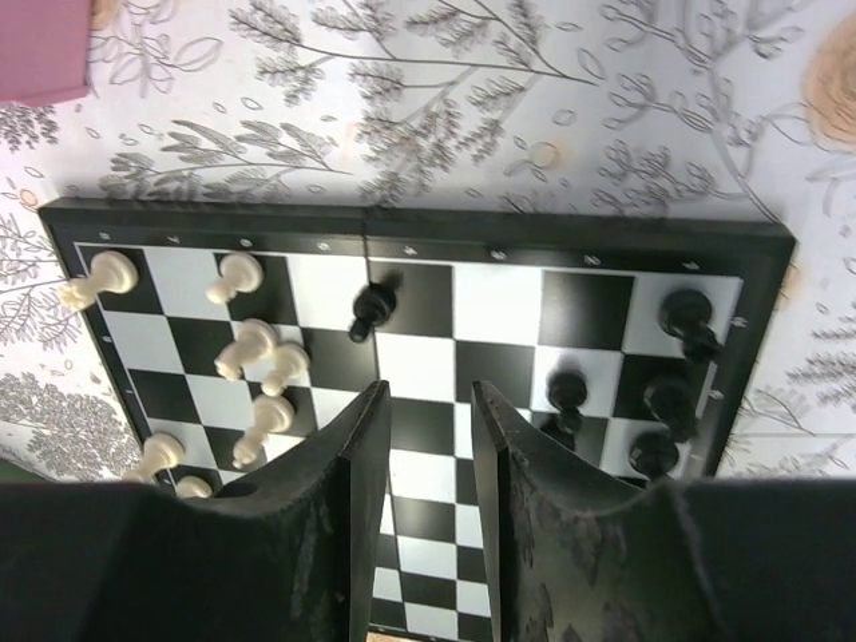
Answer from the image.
How far does the hand have to reach forward to get level with the pink box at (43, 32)? In cm, please. No need to be exact. Number only.
Answer:
10
From the tips of the fingers, how far is it to the board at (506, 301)? In cm, please. No need to be exact. Number only.
Answer:
6
What is the lateral distance, with direction, from the gripper tips to the pink box? In cm, please. No need to be exact.
Answer:
left by 13
